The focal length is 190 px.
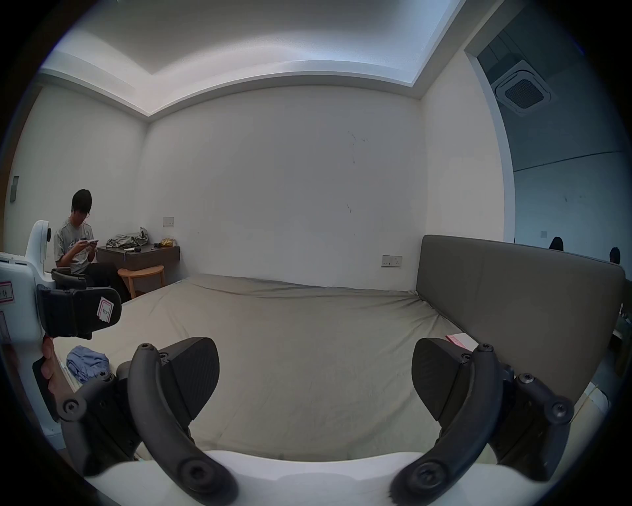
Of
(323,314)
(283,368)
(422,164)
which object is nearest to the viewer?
(283,368)

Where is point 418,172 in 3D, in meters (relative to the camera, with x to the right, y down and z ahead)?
(0.864, -0.683, 1.340)

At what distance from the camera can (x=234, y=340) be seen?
696 millimetres

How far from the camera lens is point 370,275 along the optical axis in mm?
1487

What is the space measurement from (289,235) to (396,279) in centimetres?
96.7

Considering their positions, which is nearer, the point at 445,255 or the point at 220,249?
the point at 445,255

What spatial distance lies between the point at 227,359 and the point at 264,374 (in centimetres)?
15.3

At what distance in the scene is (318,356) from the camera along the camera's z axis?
0.655 metres

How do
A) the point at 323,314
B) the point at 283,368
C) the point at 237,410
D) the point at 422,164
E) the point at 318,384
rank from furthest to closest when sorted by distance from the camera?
the point at 422,164
the point at 323,314
the point at 283,368
the point at 318,384
the point at 237,410

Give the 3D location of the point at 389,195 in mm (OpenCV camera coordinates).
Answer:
(592, -464, 1390)

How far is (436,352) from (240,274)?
1658mm

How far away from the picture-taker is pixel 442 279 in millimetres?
1046

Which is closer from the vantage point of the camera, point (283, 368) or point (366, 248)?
point (283, 368)

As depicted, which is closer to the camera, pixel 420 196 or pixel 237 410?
pixel 237 410

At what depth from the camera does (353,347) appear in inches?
28.49

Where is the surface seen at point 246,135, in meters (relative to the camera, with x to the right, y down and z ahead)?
(-0.628, -1.057, 1.395)

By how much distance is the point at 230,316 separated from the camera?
0.897 metres

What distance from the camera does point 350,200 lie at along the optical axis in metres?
1.420

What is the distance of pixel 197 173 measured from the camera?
1465mm

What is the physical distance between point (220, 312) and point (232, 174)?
1165 mm

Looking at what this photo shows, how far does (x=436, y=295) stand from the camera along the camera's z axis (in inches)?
43.53

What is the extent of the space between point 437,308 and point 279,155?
5.491ft

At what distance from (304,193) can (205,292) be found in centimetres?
105.8
